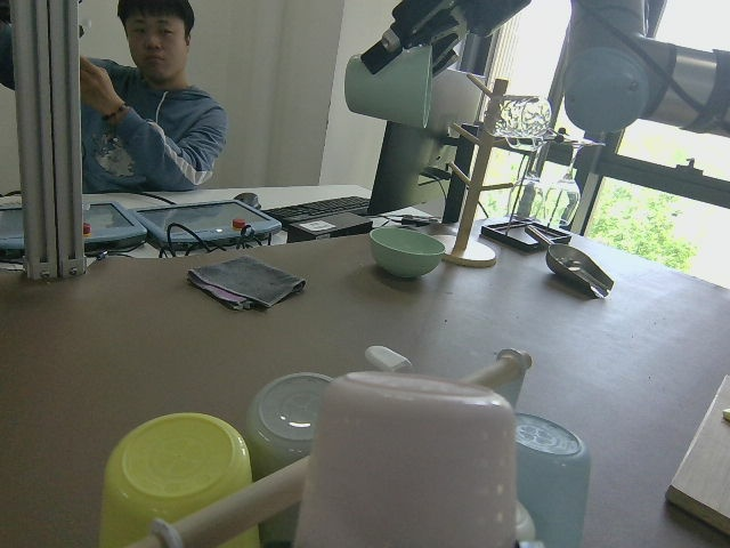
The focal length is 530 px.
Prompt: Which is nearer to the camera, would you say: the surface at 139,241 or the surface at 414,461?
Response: The surface at 414,461 is closer to the camera.

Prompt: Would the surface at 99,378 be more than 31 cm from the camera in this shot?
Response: yep

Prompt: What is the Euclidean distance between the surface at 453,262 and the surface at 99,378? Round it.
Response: Roughly 68 cm in a straight line.

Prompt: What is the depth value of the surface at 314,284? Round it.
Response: I'd say 81 cm.

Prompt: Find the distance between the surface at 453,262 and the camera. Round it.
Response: The surface at 453,262 sits about 103 cm away.

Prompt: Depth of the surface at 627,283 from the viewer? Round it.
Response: About 110 cm.

